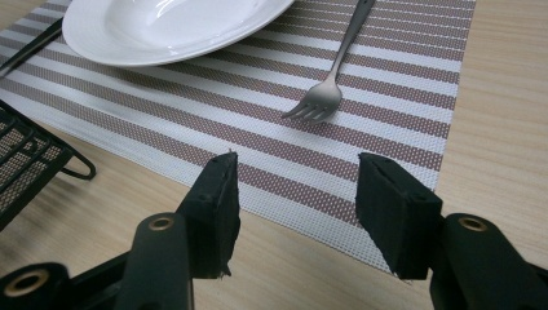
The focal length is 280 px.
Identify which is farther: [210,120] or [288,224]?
[210,120]

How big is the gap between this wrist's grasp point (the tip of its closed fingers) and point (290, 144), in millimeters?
60

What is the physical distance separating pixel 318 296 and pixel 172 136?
5.23 inches

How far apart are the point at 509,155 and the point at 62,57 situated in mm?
360

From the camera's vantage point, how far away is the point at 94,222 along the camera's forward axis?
16.2 cm

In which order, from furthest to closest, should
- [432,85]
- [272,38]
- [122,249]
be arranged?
[272,38] > [432,85] > [122,249]

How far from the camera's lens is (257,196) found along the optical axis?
0.509ft

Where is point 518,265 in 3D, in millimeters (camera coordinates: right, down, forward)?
(47, 21, 53)

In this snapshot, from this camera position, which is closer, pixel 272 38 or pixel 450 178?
pixel 450 178

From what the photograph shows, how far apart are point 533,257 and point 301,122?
0.421 ft

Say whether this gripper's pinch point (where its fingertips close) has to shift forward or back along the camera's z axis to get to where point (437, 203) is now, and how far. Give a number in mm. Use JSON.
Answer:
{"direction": "back", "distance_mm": 46}

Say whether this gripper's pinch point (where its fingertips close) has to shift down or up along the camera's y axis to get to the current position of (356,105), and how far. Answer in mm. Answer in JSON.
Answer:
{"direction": "up", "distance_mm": 38}

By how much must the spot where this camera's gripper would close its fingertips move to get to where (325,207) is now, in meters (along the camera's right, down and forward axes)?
(0.018, 0.021, 0.034)

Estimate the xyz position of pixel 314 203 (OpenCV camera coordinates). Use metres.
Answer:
(0.022, 0.026, 0.148)

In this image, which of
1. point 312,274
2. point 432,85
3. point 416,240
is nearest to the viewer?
point 416,240

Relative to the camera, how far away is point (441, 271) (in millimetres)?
65

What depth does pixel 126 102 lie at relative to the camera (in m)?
0.22

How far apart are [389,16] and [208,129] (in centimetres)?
17.1

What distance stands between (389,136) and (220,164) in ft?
0.37

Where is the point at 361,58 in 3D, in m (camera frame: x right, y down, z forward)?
(0.063, -0.069, 0.203)

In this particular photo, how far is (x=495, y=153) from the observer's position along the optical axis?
0.487ft

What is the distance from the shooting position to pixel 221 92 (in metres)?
0.21

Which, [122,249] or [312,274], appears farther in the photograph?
[122,249]

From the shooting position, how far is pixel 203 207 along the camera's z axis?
70 mm

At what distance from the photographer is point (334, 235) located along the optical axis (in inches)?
5.41

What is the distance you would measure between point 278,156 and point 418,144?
0.08 meters

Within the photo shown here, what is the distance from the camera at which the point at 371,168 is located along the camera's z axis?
8.8cm
